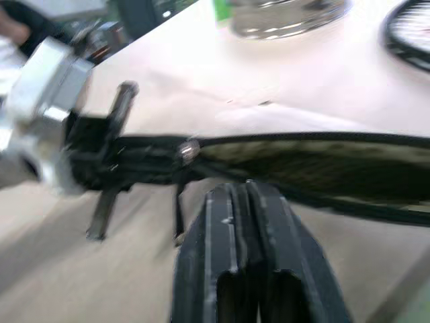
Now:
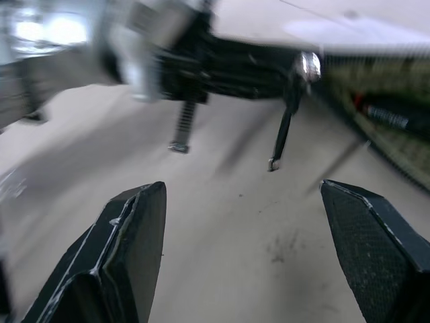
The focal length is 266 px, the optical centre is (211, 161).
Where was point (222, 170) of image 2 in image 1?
[159, 255]
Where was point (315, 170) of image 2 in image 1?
hidden
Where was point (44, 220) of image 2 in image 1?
out of view
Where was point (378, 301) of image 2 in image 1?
on the gripper
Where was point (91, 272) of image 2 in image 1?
on the gripper
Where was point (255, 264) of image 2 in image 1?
out of view
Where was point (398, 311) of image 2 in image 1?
on the gripper
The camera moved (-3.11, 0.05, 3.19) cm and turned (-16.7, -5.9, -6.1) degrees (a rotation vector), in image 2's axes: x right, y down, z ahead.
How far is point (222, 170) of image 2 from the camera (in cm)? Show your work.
Same point in image 1: (159, 255)
Lens distortion: small
With the camera's turn undone = (159, 255) rotated by (16.7, 5.9, 6.1) degrees = (184, 169)
Parallax in x = 184 - 222 = -38 px
Pixels from centre = 184 - 211 = -27 px
Depth = (focal length × move right - pixels from centre × move ahead) / parallax = (266 × (-3.11) - (-27) × 3.19) / (-38) = (-827.26 - (-86.13)) / (-38) = -741.13 / (-38) = 19.5 cm
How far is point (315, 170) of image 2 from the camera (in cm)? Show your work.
Same point in image 1: hidden, so can't triangulate
Depth ≈ 16.5 cm
